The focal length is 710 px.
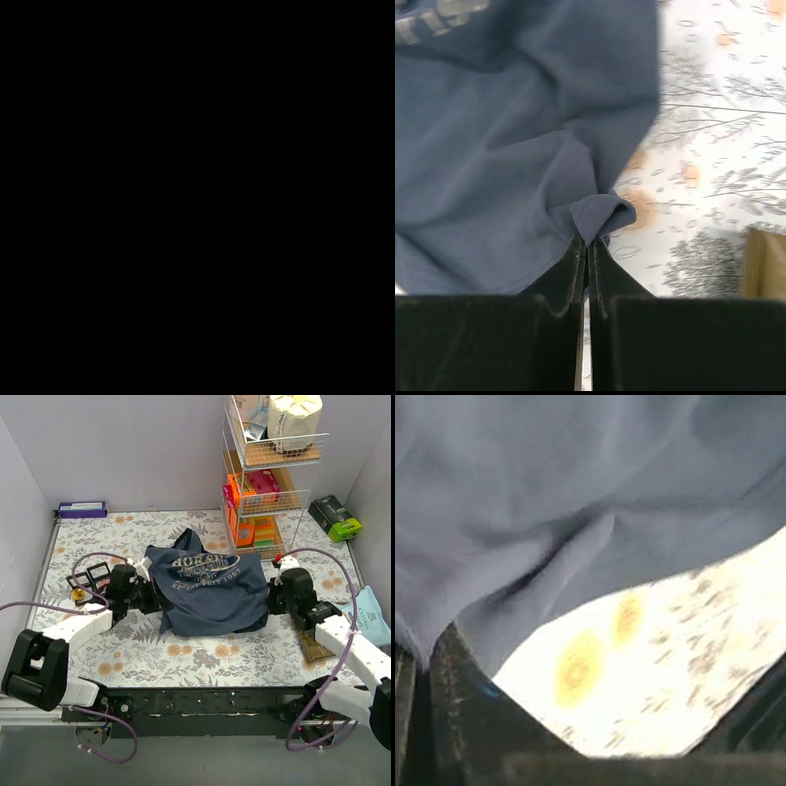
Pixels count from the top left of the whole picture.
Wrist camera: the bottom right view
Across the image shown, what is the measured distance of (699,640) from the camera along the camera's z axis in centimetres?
43.7

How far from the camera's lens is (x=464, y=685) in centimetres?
10.1

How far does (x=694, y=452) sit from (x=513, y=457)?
10.4 centimetres

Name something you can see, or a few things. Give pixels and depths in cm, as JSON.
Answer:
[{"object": "cloth", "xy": [460, 408], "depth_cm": 22.3}]

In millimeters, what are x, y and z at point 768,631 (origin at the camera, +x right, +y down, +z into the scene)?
(117, 26, 521)

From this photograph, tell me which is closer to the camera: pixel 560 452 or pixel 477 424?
pixel 477 424

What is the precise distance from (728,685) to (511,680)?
21.9 centimetres

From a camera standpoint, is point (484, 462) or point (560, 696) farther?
point (560, 696)

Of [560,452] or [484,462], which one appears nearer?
[484,462]

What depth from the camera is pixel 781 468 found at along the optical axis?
34.0 centimetres

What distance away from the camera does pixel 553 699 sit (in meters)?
0.329

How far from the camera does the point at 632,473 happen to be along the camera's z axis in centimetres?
30.1

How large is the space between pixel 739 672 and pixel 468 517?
0.992 feet

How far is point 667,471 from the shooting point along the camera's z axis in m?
0.315

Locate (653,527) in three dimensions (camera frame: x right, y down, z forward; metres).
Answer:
(0.025, -0.027, 0.310)

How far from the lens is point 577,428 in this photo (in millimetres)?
268

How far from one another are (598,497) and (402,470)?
0.099 m

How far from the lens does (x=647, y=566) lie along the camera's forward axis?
315mm
